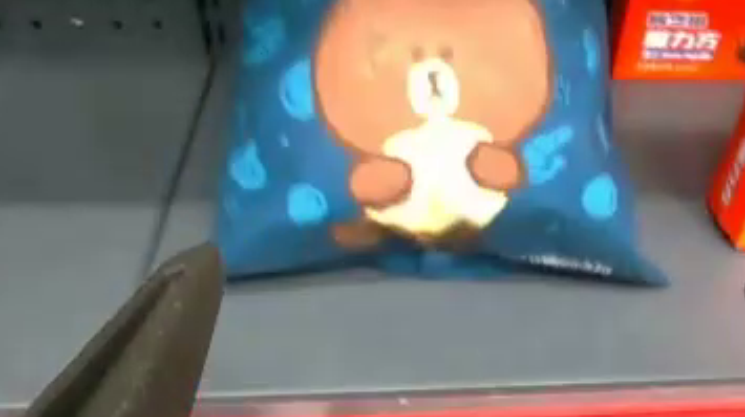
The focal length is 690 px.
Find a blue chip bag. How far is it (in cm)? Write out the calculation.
Location: (424, 162)
Opposite edges: (236, 97), (607, 97)
Apparent size = 607 - 236 = 371 px
Real size ~ 14.1 cm
Distance from the camera = focal length * real size / apparent size = 690 * 14.1 / 371 = 26.2 cm
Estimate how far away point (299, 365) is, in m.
0.259
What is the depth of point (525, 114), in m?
0.244
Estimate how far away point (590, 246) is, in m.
0.271
